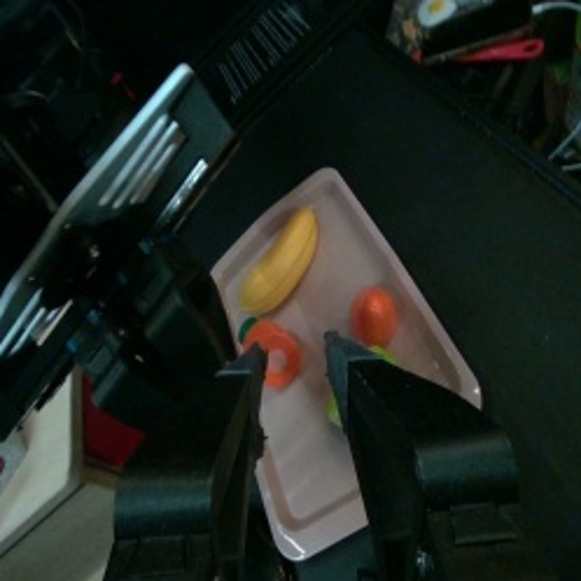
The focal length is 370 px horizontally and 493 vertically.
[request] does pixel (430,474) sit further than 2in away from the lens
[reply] Yep
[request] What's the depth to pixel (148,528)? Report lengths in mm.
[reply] The depth is 68mm.
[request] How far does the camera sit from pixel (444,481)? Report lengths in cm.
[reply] Somewhere near 7.0cm.
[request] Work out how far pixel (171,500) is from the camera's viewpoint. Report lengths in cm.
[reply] I'd say 6.9cm.
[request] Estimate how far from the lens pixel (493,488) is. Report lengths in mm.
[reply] Its depth is about 71mm.
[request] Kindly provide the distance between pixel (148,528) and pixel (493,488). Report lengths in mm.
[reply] It's about 67mm.
